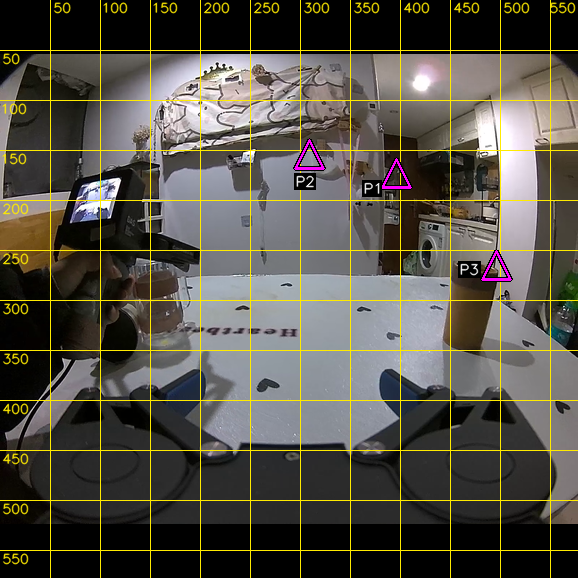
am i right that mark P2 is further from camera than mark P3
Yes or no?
no
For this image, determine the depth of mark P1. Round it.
118 inches
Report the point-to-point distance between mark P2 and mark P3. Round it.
62 inches
